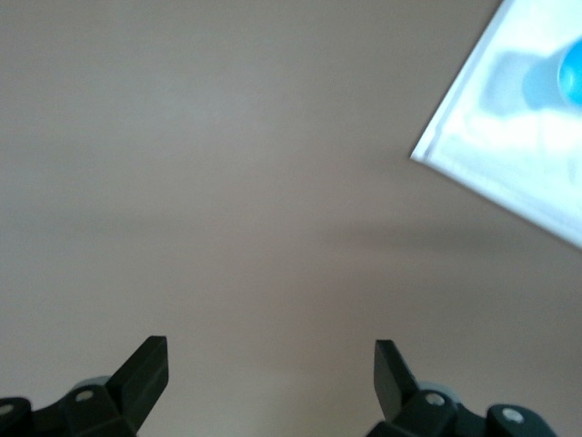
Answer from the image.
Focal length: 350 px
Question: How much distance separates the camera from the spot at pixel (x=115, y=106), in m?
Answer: 0.390

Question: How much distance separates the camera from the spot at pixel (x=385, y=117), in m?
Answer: 0.407

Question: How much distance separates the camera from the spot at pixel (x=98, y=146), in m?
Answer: 0.400

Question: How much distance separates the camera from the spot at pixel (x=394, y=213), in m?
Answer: 0.430

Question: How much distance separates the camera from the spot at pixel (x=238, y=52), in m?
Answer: 0.381

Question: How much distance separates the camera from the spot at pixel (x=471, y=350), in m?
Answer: 0.469

